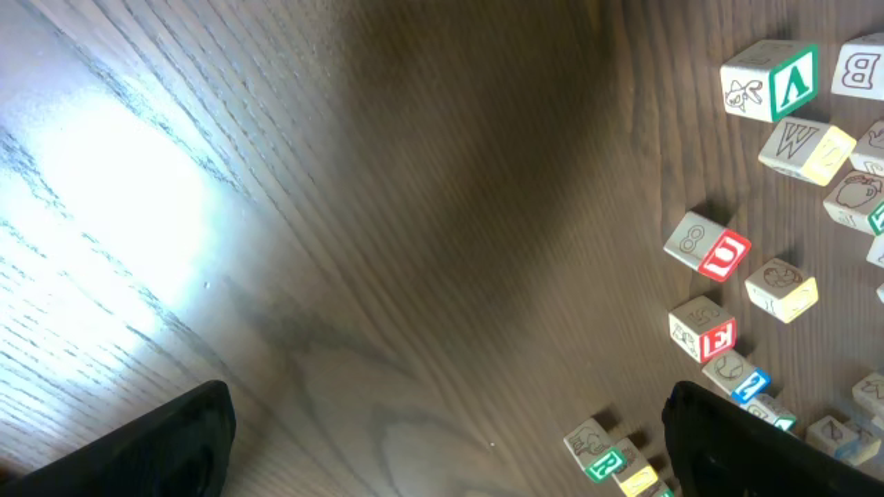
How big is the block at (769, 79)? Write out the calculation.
Physical size ~ 4.4 cm
Edges: (769, 40), (769, 120)
Apparent size = 120 - 40 = 80 px
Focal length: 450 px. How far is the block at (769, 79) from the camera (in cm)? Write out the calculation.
Depth = focal length * physical size / apparent size = 450 * 4.4 / 80 = 24.8 cm
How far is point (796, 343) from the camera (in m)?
0.40
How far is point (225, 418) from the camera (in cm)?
9.4
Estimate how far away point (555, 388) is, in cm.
33.2
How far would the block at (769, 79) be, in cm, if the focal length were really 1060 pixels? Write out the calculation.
Depth = focal length * physical size / apparent size = 1060 * 4.4 / 80 = 58.3 cm
